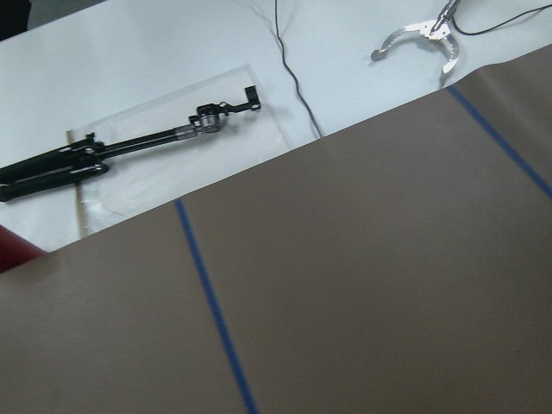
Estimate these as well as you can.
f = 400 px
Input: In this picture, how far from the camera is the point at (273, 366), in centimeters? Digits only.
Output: 41.0
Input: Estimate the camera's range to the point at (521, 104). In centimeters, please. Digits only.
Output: 51.8
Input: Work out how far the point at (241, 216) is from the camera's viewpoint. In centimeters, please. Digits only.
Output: 50.0
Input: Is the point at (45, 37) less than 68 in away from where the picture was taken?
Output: Yes
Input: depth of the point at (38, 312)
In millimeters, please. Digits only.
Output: 478
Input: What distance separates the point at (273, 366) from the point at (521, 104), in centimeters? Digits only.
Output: 44.9
